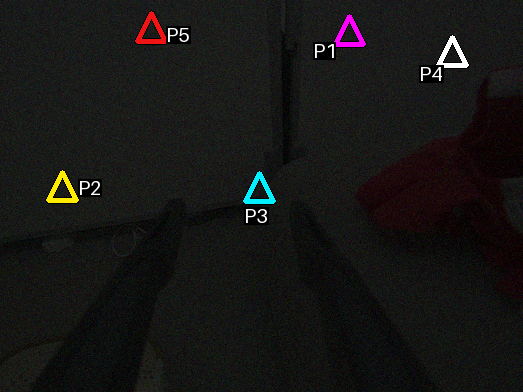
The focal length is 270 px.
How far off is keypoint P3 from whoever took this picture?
821 mm
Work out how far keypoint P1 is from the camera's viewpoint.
623 mm
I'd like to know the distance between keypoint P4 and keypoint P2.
1103 mm
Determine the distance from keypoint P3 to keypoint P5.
496 mm
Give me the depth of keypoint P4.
699 mm
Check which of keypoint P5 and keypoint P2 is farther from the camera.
keypoint P2
